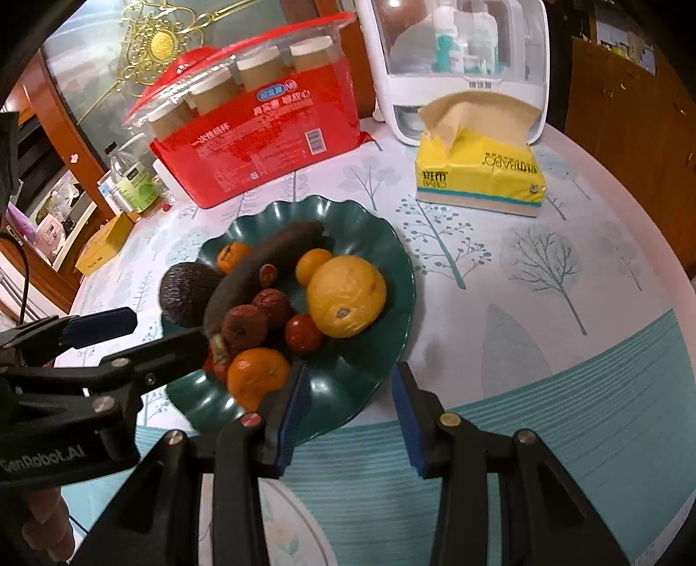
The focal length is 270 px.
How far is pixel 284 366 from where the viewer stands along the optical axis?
0.164m

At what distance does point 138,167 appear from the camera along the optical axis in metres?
0.358

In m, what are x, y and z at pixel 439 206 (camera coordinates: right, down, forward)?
(0.094, -0.096, 0.254)

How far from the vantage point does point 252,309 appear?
17.3 centimetres

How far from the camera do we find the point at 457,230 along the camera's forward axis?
0.231 meters

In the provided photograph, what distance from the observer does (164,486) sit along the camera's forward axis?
0.045m

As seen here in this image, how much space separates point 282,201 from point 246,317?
0.157 meters

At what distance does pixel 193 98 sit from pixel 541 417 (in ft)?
1.541

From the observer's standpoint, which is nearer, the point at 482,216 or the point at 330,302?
the point at 330,302

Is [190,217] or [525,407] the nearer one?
[525,407]

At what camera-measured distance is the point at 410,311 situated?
0.170 m

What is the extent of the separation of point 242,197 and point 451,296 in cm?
32.3

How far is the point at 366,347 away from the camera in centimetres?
17.6

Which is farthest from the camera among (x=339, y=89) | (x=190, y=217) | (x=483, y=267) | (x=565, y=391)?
(x=190, y=217)

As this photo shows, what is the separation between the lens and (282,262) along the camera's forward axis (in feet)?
0.722

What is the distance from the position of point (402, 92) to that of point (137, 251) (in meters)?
0.501

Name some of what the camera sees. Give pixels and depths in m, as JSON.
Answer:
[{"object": "large yellow citrus", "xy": [345, 295], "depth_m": 0.162}, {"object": "blackened banana", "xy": [258, 262], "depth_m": 0.211}, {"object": "dark green scalloped plate", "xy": [383, 261], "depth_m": 0.204}, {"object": "avocado", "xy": [185, 292], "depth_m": 0.195}, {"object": "yellow tissue pack", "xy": [477, 173], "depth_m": 0.206}]

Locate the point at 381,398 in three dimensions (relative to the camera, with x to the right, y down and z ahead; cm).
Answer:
(2.2, 6.7, 17.0)
